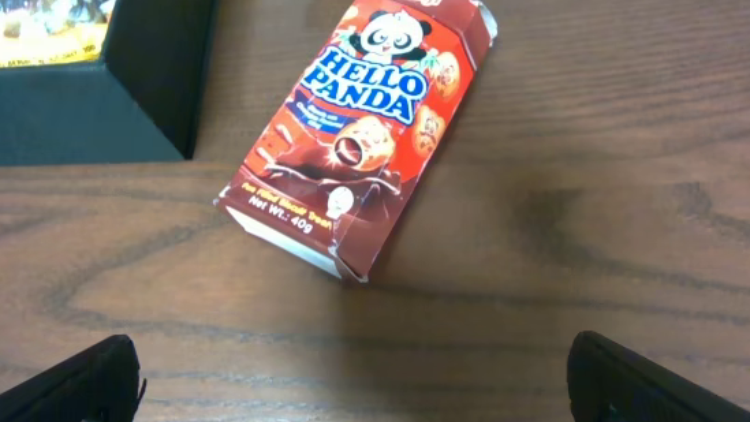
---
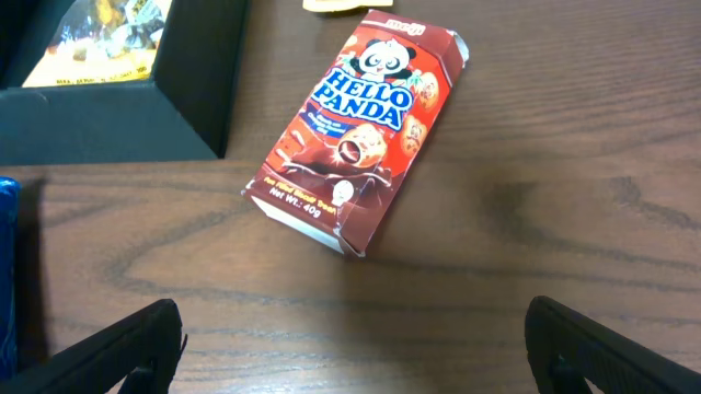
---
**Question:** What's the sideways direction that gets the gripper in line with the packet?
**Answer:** left

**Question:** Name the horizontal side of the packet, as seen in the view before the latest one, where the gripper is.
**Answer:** right

